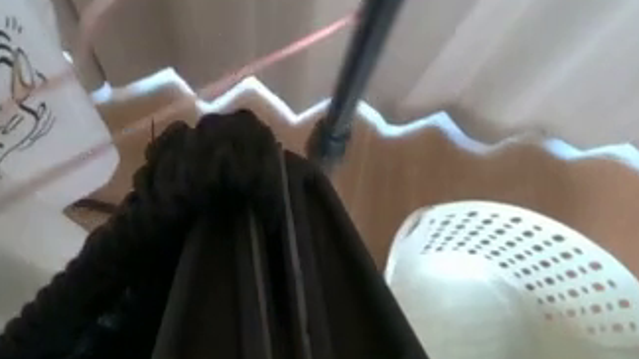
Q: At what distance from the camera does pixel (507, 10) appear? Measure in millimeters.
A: 1003 millimeters
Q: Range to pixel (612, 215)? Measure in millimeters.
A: 1456 millimeters
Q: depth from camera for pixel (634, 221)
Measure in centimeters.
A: 145.8 centimeters
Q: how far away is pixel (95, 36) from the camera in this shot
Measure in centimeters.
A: 119.2 centimeters
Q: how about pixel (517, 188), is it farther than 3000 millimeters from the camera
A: no
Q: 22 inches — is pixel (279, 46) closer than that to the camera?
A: no
